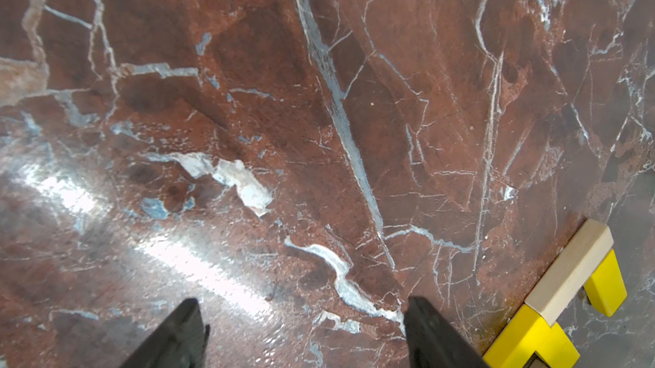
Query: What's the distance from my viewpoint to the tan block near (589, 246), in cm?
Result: 23.9 cm.
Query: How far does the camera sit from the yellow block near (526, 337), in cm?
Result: 23.6 cm.
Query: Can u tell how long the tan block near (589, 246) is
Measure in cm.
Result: 8.9 cm.
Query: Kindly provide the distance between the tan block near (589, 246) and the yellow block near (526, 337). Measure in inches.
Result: 3.5 in.
